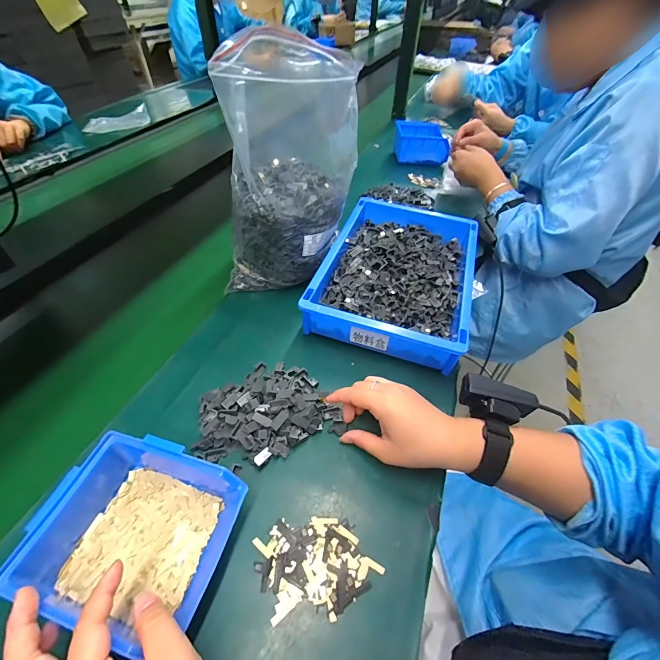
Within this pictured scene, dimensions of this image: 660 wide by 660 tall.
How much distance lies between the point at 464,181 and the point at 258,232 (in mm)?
512

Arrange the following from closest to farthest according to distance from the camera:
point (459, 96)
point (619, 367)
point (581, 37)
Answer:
point (581, 37) → point (459, 96) → point (619, 367)

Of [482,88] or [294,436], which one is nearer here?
[294,436]

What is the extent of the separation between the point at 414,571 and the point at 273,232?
0.397 meters

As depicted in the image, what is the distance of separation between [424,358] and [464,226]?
0.935ft

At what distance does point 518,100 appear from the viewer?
130.7 centimetres

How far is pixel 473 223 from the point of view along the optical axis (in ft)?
1.900

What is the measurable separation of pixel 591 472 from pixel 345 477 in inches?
8.55

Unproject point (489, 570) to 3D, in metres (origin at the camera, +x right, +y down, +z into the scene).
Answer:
(0.187, 0.283, 0.400)

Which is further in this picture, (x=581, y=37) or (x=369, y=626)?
(x=581, y=37)

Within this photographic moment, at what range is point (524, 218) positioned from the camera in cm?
59.4

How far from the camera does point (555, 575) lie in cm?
35.5

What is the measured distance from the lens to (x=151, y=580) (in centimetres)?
27.2

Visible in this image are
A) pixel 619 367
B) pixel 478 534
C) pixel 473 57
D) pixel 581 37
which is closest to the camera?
pixel 478 534

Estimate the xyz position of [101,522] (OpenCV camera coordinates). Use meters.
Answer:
(-0.206, 0.174, 0.306)

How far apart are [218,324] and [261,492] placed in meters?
0.240

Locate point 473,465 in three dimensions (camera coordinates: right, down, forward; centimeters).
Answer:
(13.4, 12.7, 31.8)

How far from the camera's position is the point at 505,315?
759mm

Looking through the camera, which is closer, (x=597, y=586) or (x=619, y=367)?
(x=597, y=586)

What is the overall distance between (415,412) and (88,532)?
1.032 ft

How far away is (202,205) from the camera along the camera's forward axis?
77.4 centimetres

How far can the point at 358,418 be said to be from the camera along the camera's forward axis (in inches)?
15.51

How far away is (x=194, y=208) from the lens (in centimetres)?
76.6
